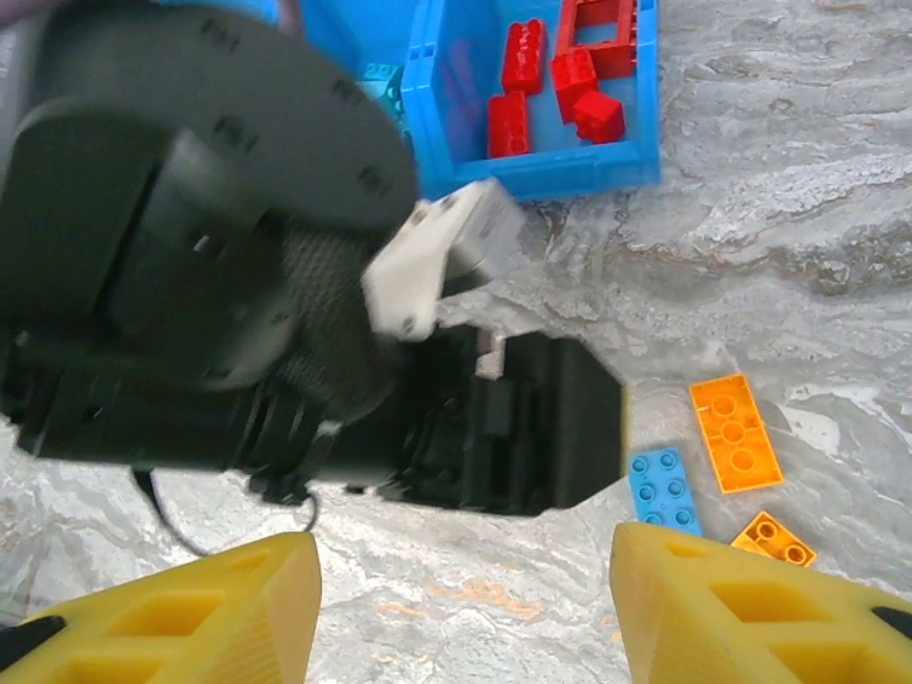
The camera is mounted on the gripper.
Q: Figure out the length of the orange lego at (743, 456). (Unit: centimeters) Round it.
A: ~6 cm
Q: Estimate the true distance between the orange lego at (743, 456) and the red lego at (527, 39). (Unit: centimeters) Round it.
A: ~37 cm
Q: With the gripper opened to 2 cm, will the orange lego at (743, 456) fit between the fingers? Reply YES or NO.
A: NO
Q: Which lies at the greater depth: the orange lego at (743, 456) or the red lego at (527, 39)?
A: the red lego
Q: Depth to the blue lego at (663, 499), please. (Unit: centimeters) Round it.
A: ~32 cm
